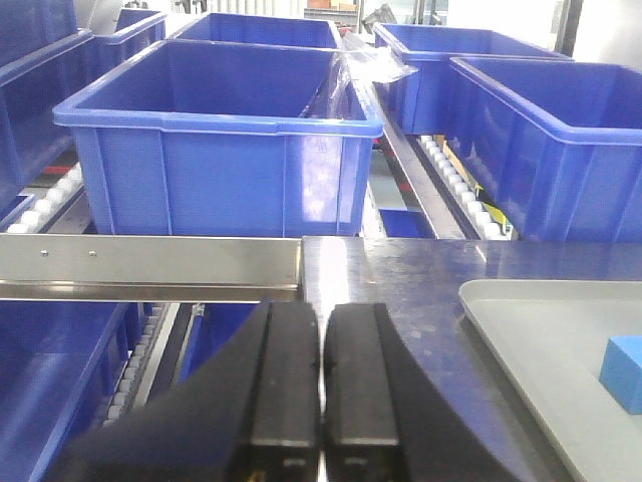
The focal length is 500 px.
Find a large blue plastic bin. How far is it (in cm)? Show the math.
Pixel: (221, 181)
Edges: (75, 135), (372, 141)
Span in the image = √((372 − 75)² + (141 − 135)²) = 297 px
Actual span ≈ 32.0 cm
Distance from the camera = focal length × actual span / span in the image = 500 × 32.0 / 297 = 53.9 cm
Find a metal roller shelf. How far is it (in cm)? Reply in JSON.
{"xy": [150, 263], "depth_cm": 60.9}
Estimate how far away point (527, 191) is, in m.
0.645
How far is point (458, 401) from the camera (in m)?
0.336
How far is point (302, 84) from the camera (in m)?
0.932
